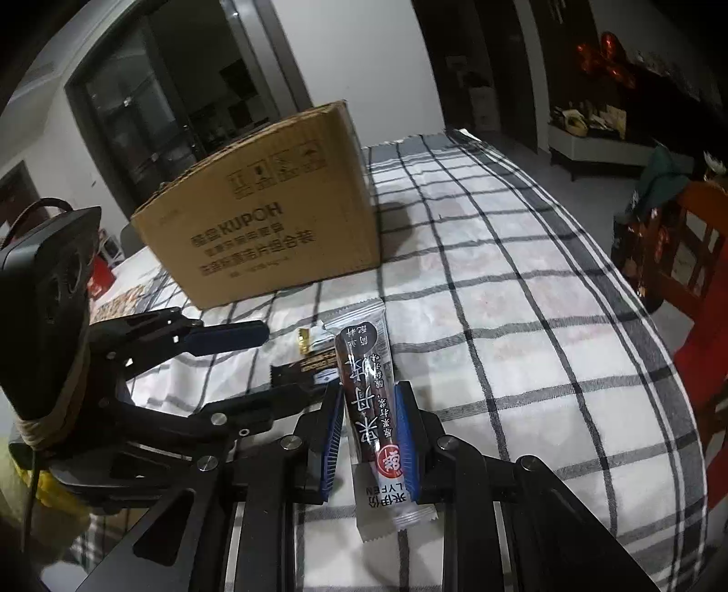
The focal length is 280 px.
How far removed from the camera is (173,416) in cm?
9.2

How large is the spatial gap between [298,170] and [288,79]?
1311 mm

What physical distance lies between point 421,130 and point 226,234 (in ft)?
4.273

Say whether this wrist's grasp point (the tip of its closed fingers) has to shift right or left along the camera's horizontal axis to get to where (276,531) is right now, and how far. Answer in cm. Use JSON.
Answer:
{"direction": "left", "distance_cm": 2.1}

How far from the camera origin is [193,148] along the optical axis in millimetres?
1209

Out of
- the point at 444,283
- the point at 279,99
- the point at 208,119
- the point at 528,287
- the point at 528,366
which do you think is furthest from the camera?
the point at 208,119

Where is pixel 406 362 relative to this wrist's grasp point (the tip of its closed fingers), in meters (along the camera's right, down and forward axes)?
(0.025, -0.003, 0.060)

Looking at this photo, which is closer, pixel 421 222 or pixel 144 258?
pixel 421 222

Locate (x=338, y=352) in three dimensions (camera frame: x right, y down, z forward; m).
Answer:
(-0.013, 0.017, 0.126)

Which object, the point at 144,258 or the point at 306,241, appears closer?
the point at 306,241

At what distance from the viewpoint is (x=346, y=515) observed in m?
0.130

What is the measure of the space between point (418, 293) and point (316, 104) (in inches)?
51.76

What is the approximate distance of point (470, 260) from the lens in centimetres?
23.7

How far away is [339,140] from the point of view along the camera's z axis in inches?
6.94

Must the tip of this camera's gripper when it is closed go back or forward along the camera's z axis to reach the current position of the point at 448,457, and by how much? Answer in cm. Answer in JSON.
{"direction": "back", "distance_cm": 5.7}

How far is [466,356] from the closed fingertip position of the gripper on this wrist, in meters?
0.082

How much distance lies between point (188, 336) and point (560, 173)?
2.498m

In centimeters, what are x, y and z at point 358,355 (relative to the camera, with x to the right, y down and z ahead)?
(-0.4, 1.8, 12.2)

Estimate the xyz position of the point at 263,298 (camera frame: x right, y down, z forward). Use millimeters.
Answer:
(-113, -17, 287)

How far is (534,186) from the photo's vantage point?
28.9 cm

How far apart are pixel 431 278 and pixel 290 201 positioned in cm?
13.4

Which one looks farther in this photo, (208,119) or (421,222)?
(208,119)

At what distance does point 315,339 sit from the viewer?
218 mm

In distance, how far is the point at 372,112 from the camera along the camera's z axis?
1088 millimetres

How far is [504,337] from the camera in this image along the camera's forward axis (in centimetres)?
17.8

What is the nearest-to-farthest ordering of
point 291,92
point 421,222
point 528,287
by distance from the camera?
point 528,287, point 421,222, point 291,92

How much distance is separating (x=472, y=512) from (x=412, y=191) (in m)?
0.376
